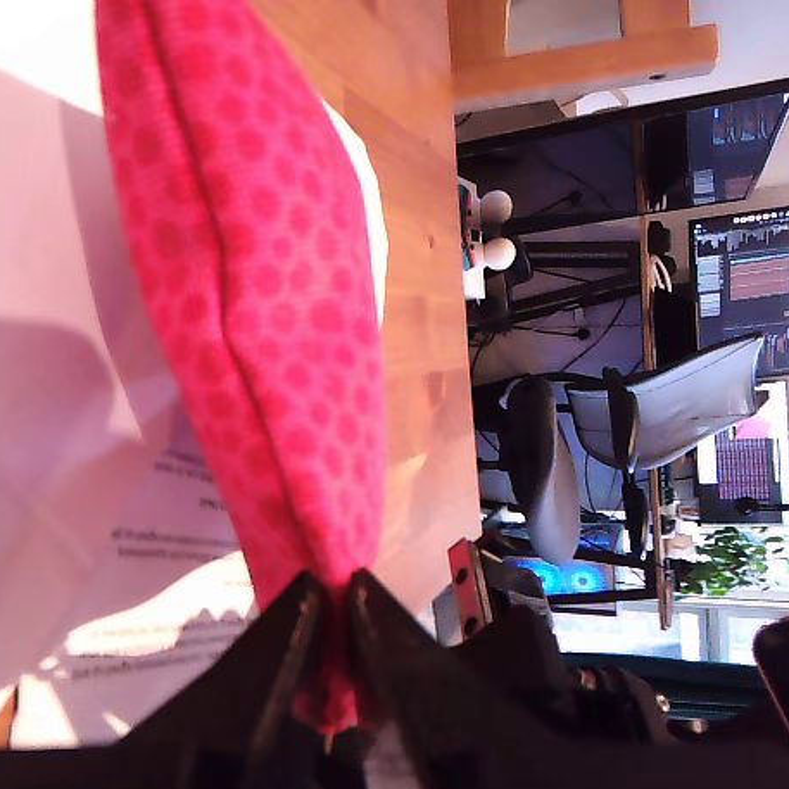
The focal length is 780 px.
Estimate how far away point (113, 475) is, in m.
0.210
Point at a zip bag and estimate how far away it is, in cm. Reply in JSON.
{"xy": [261, 330], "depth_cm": 12.3}
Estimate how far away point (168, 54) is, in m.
0.116
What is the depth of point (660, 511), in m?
3.210
